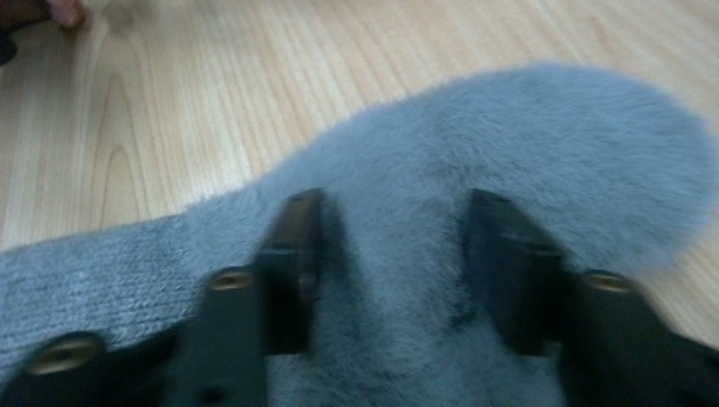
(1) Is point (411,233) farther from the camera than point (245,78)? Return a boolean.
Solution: false
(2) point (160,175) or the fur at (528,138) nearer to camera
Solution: the fur at (528,138)
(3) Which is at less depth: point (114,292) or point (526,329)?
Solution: point (526,329)
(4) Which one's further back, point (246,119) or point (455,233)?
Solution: point (246,119)
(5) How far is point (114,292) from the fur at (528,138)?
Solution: 118 mm
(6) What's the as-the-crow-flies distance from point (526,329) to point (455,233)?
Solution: 29 mm
